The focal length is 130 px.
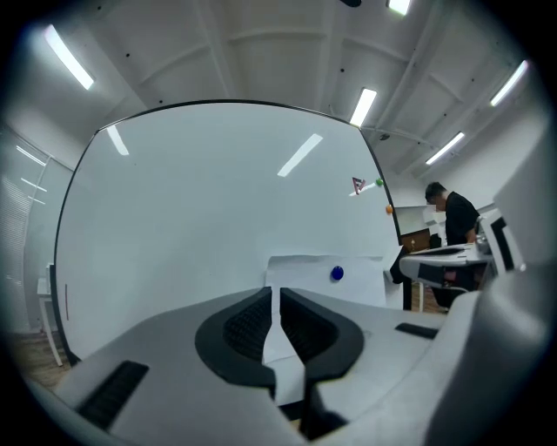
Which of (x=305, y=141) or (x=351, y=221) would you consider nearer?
(x=351, y=221)

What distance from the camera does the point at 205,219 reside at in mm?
236

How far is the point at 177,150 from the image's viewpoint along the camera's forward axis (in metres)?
0.26

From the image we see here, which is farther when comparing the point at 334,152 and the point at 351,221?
the point at 334,152

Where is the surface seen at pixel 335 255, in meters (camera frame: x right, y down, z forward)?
(0.127, 0.074, 0.275)

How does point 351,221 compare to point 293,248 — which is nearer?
point 293,248

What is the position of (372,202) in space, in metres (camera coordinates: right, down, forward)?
(0.285, -0.062, 0.348)

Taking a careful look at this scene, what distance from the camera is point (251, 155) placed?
297mm

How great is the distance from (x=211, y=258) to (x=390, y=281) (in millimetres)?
456

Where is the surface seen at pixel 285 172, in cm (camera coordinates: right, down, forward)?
(1.8, -12.0, 30.3)

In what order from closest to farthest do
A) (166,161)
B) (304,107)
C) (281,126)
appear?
(166,161) → (281,126) → (304,107)

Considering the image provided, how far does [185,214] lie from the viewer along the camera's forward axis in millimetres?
229

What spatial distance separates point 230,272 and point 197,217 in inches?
4.84

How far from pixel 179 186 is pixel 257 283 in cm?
25.7

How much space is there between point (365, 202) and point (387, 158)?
465.9 cm

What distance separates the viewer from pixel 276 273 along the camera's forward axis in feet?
0.78

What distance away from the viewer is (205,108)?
1.038 feet

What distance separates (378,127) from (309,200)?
3579 mm

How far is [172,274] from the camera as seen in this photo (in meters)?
0.20

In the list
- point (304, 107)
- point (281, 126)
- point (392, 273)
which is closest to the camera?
point (392, 273)

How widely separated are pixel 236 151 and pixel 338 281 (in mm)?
386

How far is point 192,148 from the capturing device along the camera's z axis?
0.27 metres

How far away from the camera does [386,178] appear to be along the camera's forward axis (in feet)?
12.25
